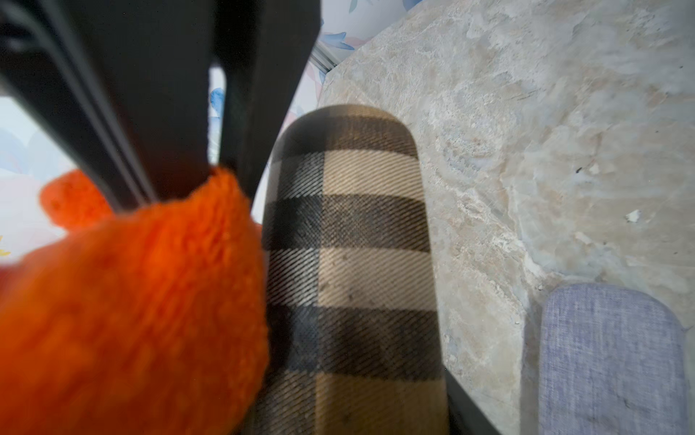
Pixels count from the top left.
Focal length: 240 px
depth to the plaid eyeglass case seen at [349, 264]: 0.070 m
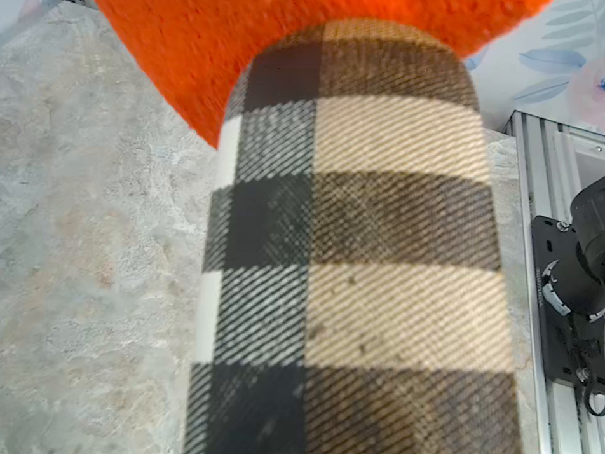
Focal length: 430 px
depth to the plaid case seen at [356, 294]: 0.071 m
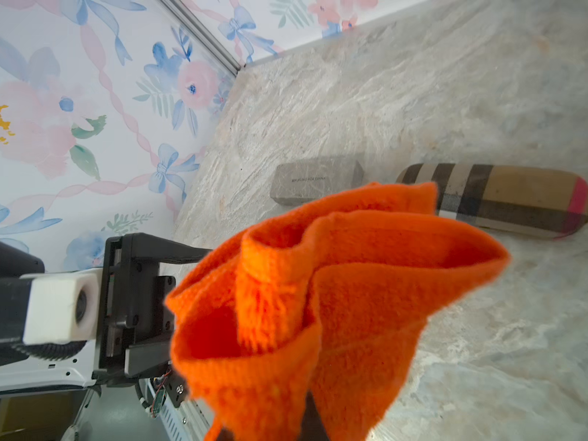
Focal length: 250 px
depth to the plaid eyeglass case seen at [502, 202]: 0.259 m
